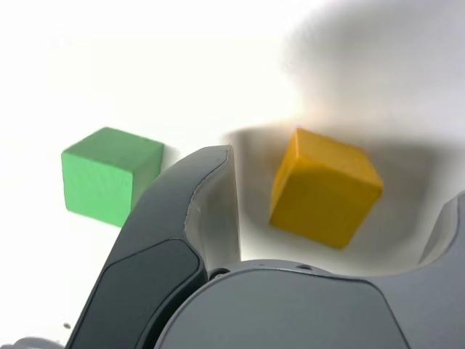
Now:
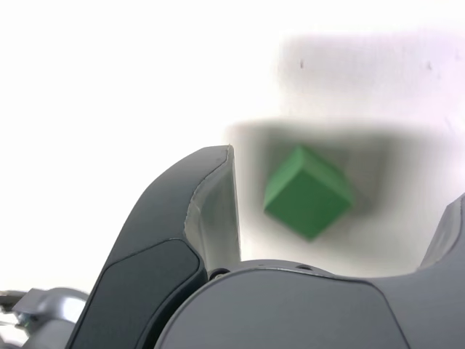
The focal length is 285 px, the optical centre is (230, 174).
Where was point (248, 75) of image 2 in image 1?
[23, 79]
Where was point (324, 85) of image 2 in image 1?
[87, 61]
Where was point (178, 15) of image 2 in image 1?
out of view
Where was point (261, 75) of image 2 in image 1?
[33, 75]
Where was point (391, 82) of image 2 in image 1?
[141, 30]
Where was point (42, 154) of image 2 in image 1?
out of view
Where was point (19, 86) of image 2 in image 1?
out of view
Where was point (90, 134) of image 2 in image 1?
out of view
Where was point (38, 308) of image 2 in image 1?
out of view
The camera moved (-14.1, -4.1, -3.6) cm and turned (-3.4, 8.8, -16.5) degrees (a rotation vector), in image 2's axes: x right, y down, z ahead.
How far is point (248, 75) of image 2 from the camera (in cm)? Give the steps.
Match in image 1: (23, 79)
Lens distortion: small
Corrected for the turn = (23, 79) rotated by (3.4, -8.8, 16.5) degrees = (-14, -26)
Shift in x = -14 − 248 = -262 px
Pixels from centre = -14 − 230 = -244 px
Depth = (focal length × move right − pixels from centre × move ahead) ÷ shift = (285 × (-14.1) − (-244) × (-3.6)) ÷ (-262) = (-4018.5 − 878.4) ÷ (-262) = -4896.9 ÷ (-262) = 18.7 cm
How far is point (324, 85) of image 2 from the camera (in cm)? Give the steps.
Match in image 1: (87, 61)
Lens distortion: small
Corrected for the turn = (87, 61) rotated by (3.4, -8.8, 16.5) degrees = (69, -17)
Shift in x = 69 − 324 = -255 px
Pixels from centre = 69 − 230 = -161 px
Depth = (focal length × move right − pixels from centre × move ahead) ÷ shift = (285 × (-14.1) − (-161) × (-3.6)) ÷ (-255) = (-4018.5 − 579.6) ÷ (-255) = -4598.1 ÷ (-255) = 18.0 cm
